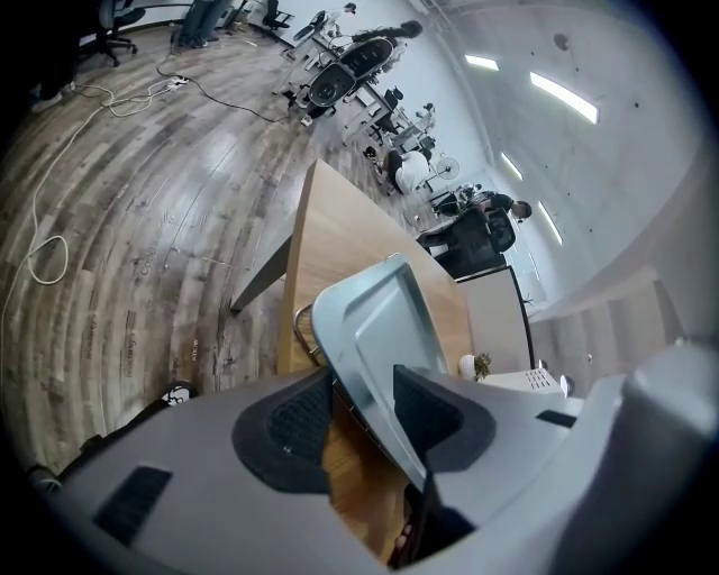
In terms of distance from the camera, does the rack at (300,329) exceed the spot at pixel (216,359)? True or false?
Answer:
False
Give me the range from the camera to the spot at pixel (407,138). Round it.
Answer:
I'd estimate 280 centimeters.
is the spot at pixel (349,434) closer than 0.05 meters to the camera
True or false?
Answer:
False
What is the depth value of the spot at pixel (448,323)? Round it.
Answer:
40 centimeters.
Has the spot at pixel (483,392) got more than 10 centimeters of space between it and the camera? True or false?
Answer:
False
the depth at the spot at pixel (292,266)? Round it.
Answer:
Approximately 13 centimeters.
